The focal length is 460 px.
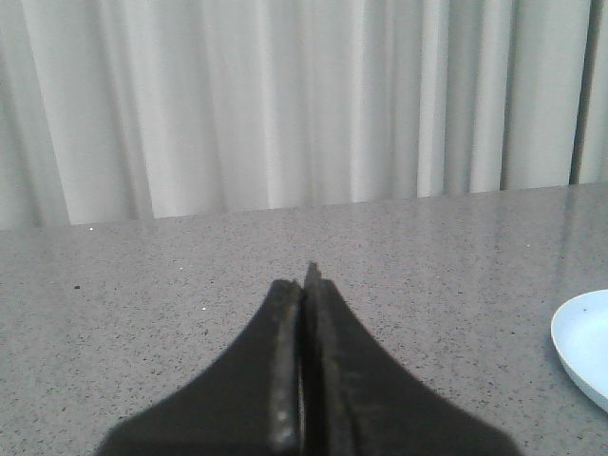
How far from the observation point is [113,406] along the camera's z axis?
0.355 meters

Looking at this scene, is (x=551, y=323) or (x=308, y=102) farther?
(x=308, y=102)

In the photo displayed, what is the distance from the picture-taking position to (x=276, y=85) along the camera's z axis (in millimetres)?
687

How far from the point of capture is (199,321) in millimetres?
455

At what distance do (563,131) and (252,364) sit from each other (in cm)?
79.9

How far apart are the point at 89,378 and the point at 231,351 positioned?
366mm

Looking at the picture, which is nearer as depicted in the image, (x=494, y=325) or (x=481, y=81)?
(x=494, y=325)

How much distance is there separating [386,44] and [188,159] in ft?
1.128

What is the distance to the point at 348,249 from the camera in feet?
1.934

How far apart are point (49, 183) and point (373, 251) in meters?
0.510

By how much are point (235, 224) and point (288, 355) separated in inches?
24.42

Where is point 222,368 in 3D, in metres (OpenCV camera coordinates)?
(-0.013, 0.026, 0.076)

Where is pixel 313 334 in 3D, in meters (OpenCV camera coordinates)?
(0.002, 0.027, 0.100)

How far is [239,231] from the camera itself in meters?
0.669

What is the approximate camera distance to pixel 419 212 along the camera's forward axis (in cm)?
69.9

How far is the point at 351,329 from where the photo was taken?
0.301 ft

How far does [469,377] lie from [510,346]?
0.189 ft

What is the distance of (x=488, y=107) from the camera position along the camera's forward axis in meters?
0.721

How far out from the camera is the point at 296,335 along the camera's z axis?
95 mm

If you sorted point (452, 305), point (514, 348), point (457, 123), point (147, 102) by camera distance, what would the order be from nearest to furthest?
1. point (514, 348)
2. point (452, 305)
3. point (147, 102)
4. point (457, 123)

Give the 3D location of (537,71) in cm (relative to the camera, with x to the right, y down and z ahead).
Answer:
(35.2, -20.5, 71.3)

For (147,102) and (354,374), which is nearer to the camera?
(354,374)

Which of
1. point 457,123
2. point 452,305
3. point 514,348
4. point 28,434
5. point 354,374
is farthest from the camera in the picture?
point 457,123
